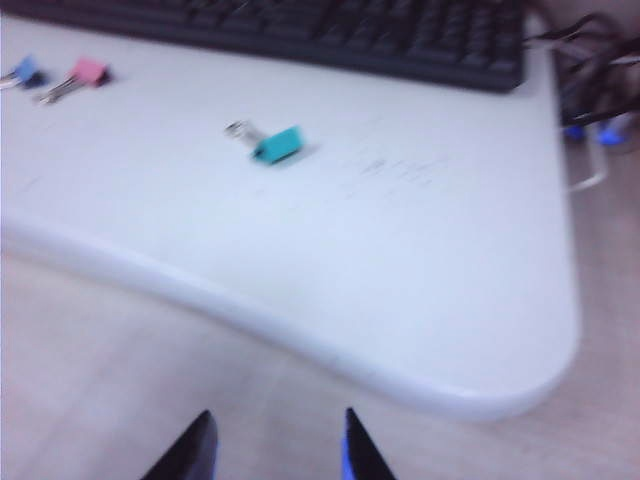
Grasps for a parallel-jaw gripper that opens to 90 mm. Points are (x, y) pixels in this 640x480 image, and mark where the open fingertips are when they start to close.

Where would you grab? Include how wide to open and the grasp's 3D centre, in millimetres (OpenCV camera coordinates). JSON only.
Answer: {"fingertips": [[226, 166], [329, 138]], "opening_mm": 62, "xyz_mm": [-25, -47, 249]}

